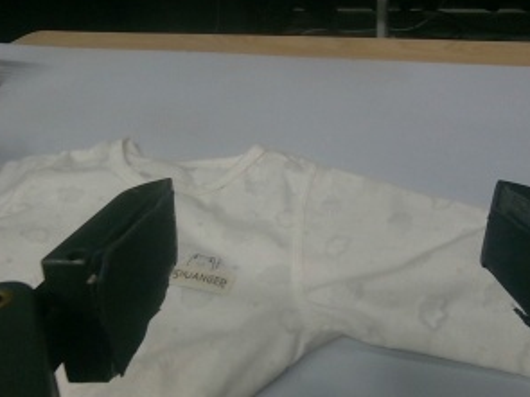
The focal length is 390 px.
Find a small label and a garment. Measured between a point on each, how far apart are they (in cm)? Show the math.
Small label: at (200, 275), depth ≈ 21.7 cm
Garment: at (345, 254), depth ≈ 21.4 cm
Difference in the image plane ≈ 8.1 cm
Depth difference = 21.7 − 21.4 = 0.3 cm
Total distance = √(difference in the image plane² + depth difference²) = √(8.1² + 0.3²) = 8.1 cm
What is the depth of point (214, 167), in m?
0.29
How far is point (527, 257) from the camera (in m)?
0.08
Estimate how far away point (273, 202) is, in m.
0.25
